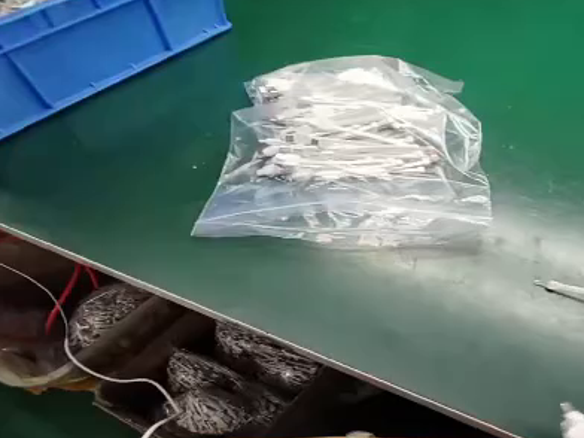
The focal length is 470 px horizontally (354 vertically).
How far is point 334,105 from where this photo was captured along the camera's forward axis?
1.590 feet

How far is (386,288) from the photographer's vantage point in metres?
1.071

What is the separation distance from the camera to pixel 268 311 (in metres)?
1.109

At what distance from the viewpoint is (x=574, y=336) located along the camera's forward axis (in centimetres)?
101.7

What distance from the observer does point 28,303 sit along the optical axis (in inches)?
44.51

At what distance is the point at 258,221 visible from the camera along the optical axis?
0.390 metres

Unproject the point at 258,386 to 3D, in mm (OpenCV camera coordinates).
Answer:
(-68, 418, 857)

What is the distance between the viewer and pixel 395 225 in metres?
0.366

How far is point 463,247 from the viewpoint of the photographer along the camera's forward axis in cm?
35.5

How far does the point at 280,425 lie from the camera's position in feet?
2.457
